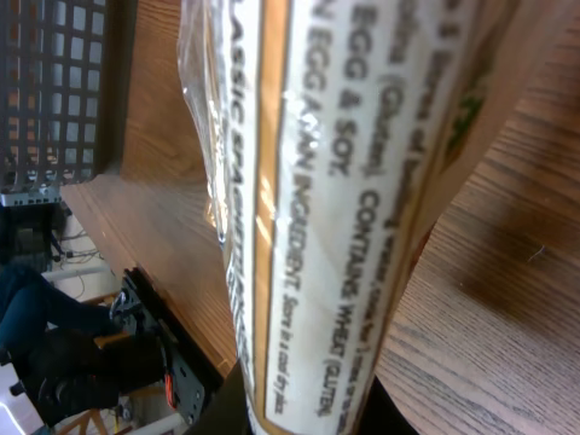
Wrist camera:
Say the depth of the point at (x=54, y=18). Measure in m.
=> 0.482
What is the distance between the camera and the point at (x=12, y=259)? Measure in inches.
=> 138.8
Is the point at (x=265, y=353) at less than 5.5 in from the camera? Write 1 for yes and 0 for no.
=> 1
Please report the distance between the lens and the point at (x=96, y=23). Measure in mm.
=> 520
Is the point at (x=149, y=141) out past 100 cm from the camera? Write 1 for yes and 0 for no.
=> 0
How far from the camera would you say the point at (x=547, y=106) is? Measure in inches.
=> 8.1
